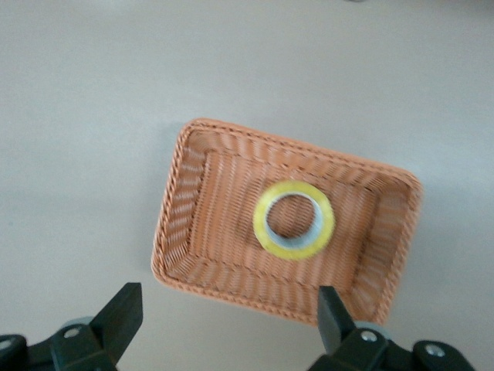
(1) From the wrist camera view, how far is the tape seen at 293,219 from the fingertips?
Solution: 0.322m
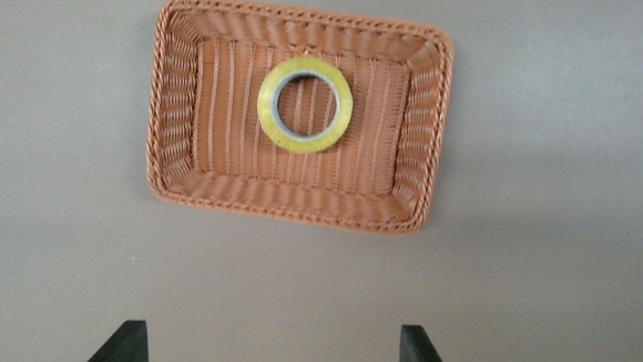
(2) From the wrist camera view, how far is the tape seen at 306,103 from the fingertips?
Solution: 0.431m
